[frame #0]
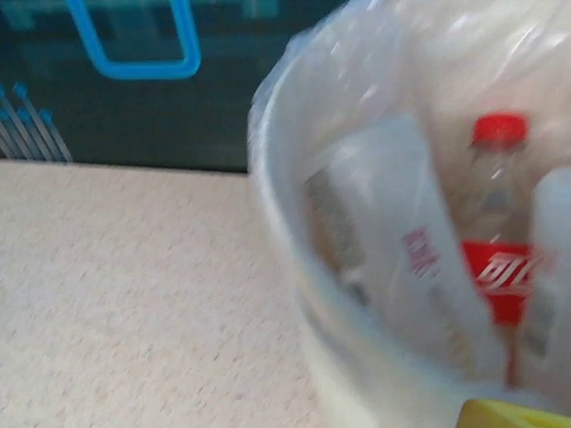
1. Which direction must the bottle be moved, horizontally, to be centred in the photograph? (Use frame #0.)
left
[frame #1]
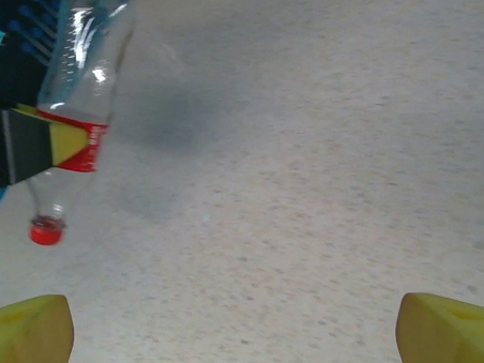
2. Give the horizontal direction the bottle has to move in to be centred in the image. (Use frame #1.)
right
